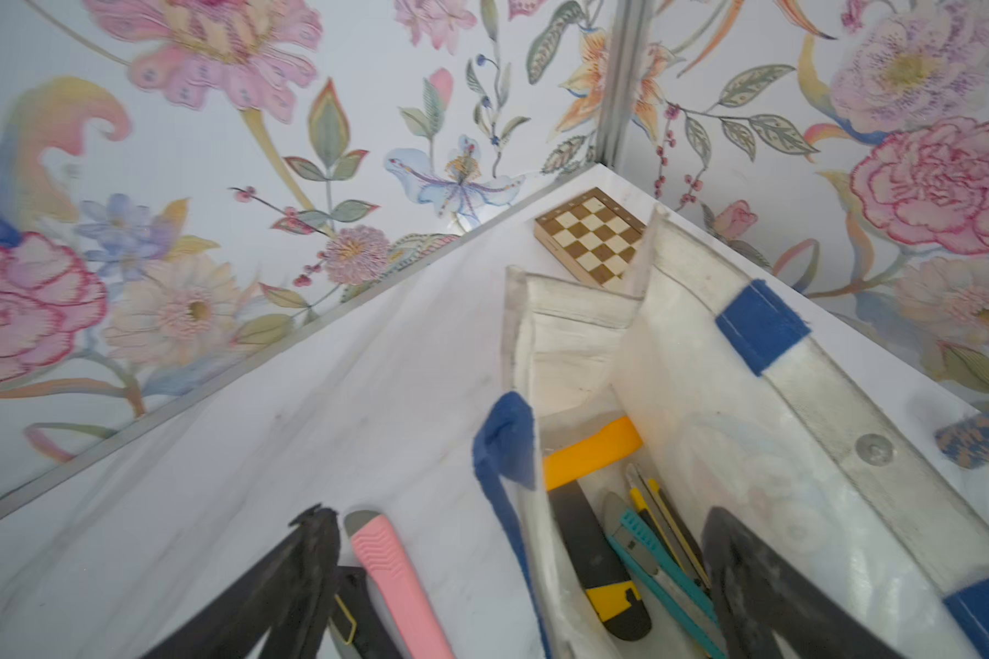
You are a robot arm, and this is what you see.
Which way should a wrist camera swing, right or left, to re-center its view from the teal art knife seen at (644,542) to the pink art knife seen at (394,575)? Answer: Left.
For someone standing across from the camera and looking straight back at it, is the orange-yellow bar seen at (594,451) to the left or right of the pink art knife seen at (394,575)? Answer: Left.
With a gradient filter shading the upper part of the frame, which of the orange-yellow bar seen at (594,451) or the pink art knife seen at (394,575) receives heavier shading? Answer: The orange-yellow bar.
